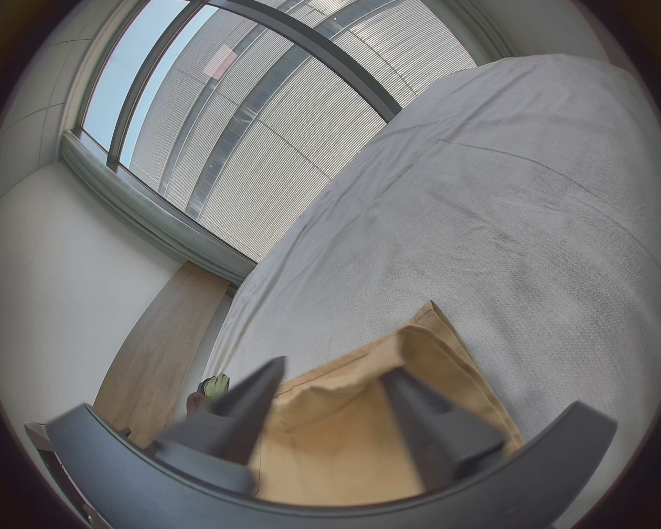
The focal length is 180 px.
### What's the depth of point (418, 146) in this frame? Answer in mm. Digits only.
332

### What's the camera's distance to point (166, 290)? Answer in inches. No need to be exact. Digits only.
36

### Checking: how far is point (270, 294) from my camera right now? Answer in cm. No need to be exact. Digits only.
54

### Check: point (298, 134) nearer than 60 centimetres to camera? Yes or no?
no

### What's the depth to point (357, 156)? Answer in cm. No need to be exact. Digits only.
80

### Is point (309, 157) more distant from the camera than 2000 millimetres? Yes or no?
no

